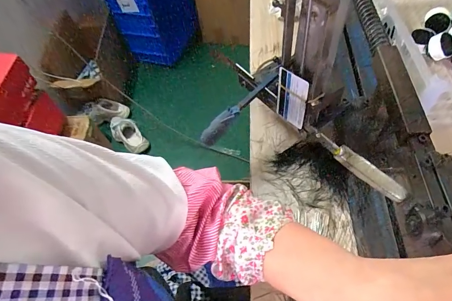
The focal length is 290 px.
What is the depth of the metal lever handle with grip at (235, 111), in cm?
48.8
